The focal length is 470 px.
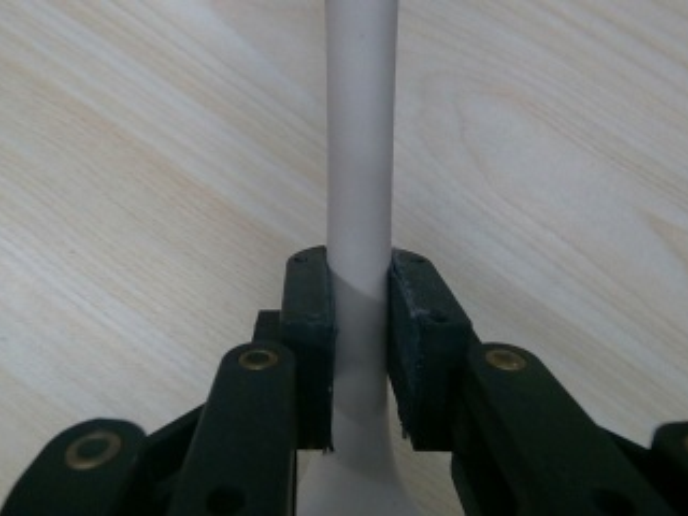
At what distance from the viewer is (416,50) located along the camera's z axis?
15.4 cm

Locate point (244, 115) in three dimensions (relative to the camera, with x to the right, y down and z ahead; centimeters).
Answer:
(-3.2, -4.6, 14.8)

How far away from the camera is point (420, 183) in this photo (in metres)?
0.149

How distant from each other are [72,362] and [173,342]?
3.2 cm

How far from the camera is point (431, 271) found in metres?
0.092

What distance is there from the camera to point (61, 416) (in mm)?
136

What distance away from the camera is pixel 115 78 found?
0.481 ft

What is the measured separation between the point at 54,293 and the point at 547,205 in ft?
0.513

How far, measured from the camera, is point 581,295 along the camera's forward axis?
0.149 meters

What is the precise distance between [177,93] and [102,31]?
0.033m

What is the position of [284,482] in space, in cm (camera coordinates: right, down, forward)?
(-0.6, 2.4, 4.8)

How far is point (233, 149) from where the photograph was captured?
147 mm

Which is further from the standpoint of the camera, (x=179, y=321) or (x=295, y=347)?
(x=179, y=321)

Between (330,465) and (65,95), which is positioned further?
(65,95)

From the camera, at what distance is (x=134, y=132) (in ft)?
0.477

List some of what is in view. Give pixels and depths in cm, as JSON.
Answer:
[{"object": "solid spatula", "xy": [360, 138], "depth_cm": 8.6}]

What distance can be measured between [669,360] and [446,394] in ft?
0.362

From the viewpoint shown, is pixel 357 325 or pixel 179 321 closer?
pixel 357 325
